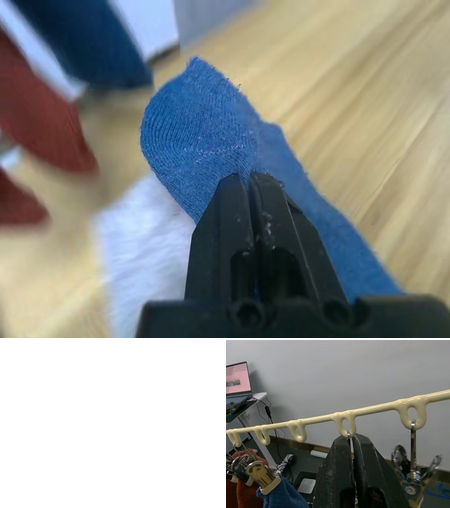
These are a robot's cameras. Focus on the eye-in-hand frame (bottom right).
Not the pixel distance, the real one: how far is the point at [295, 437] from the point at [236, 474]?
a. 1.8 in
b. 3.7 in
b
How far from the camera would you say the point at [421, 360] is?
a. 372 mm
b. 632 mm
b
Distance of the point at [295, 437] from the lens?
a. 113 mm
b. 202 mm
a
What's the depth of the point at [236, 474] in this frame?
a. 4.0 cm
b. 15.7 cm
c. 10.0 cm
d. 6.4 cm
b
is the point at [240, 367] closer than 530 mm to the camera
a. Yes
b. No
b
